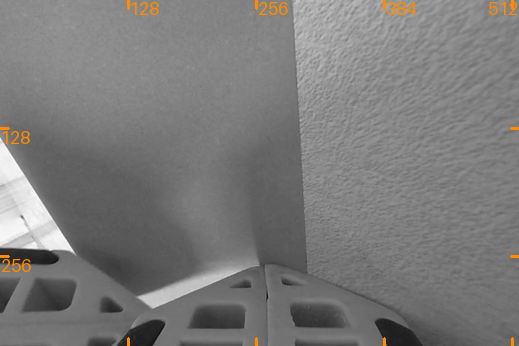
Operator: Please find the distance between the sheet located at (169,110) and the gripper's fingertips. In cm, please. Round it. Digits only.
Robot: 5
